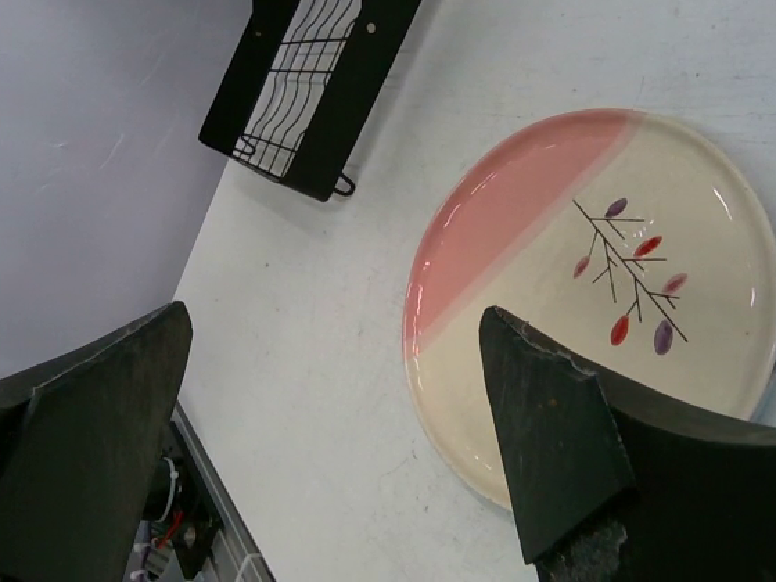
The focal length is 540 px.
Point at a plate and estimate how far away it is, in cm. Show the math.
Location: (603, 225)
Opposite edges: (405, 358), (769, 224)
Span in pixels = sqrt((769 - 405)**2 + (358 - 224)**2) = 388 px
Physical span ~ 20.7 cm
Distance = focal length * physical span / span in pixels = 540 * 20.7 / 388 = 28.8 cm
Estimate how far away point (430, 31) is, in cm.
48.4
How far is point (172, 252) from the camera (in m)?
0.843
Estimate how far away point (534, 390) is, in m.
0.105
